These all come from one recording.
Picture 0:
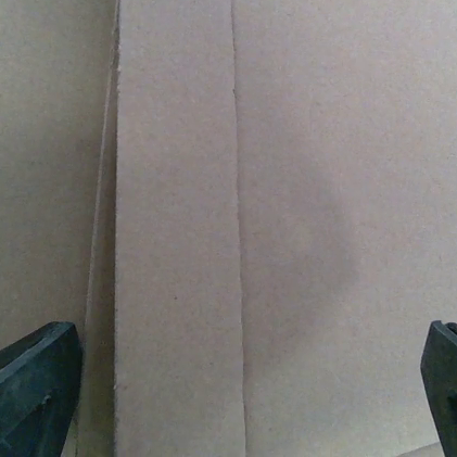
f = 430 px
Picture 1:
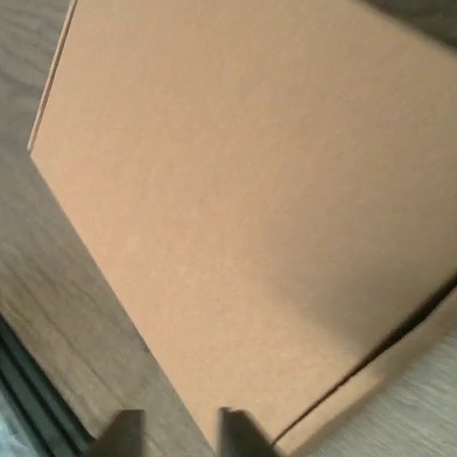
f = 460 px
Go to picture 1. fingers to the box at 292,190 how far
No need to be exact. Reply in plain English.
It's 7 cm.
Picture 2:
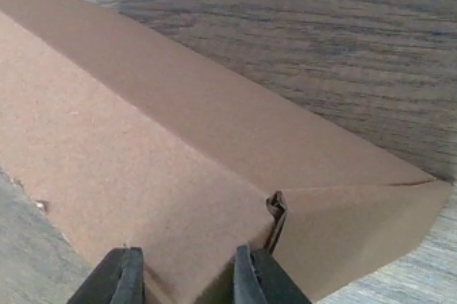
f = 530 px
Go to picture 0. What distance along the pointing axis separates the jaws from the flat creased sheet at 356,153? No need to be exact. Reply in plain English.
5 cm from the fingertips.
